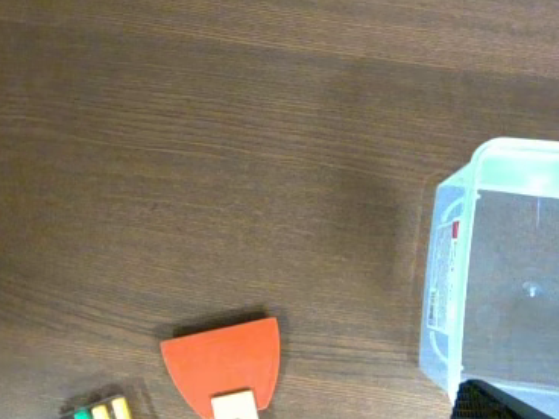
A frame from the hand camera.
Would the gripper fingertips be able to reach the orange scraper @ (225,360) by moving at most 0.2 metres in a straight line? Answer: No
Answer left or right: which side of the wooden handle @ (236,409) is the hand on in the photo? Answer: left
